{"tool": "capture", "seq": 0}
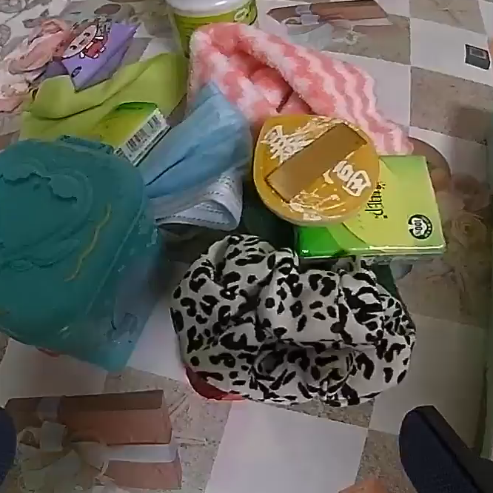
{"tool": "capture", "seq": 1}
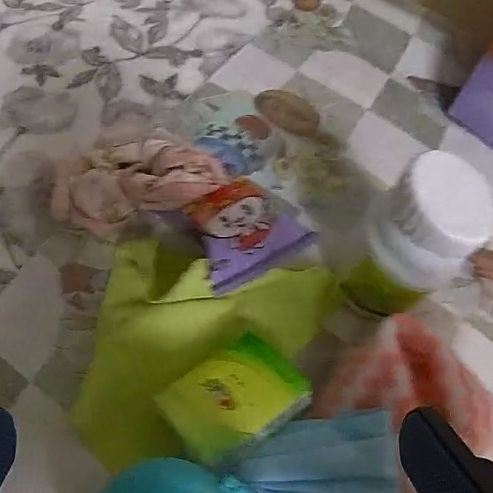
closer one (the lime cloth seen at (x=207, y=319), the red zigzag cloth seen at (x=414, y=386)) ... The red zigzag cloth
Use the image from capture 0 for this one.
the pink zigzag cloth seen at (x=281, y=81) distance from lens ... 22 centimetres
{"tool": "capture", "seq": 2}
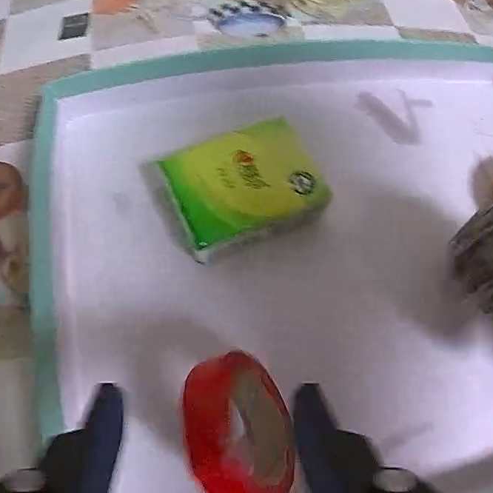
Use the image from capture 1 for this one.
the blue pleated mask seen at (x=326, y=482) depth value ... 19 centimetres
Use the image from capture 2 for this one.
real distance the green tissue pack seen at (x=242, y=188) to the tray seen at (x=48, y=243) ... 9 centimetres
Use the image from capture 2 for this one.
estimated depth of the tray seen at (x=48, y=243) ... 19 centimetres
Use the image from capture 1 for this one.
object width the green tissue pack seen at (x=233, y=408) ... 6 centimetres
